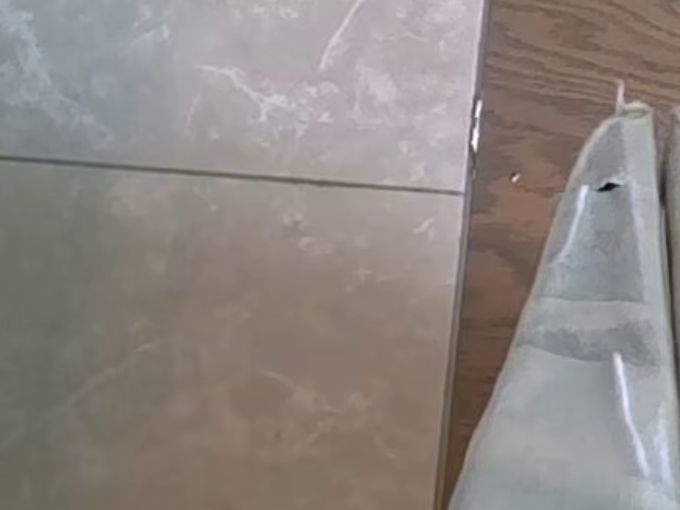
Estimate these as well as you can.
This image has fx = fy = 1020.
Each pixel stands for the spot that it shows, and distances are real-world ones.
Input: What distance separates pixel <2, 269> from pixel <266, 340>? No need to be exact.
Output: Roughly 18 cm
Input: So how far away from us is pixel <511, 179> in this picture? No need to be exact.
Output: Roughly 64 cm
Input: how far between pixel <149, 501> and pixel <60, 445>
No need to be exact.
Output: Roughly 7 cm
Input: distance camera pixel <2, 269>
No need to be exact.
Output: Roughly 71 cm
